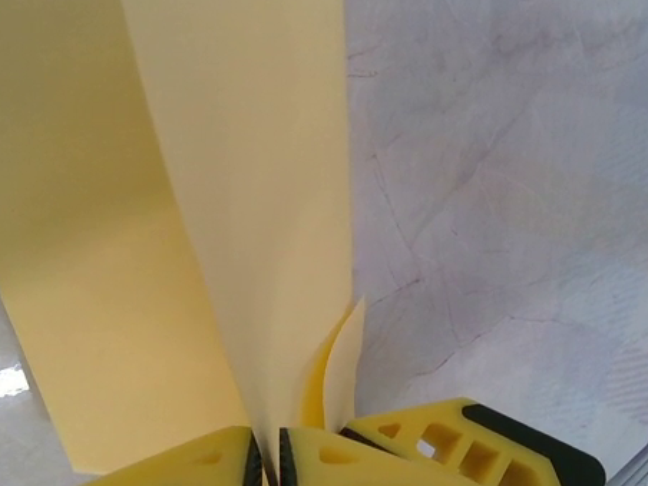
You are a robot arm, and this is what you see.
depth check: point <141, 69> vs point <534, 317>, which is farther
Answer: point <534, 317>
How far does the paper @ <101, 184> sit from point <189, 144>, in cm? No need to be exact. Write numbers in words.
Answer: two centimetres
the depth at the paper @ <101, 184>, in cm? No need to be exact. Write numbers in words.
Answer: eleven centimetres
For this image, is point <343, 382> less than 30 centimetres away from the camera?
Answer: yes
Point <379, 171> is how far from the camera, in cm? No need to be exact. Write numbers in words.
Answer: seventeen centimetres
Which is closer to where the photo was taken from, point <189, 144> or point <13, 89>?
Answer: point <13, 89>
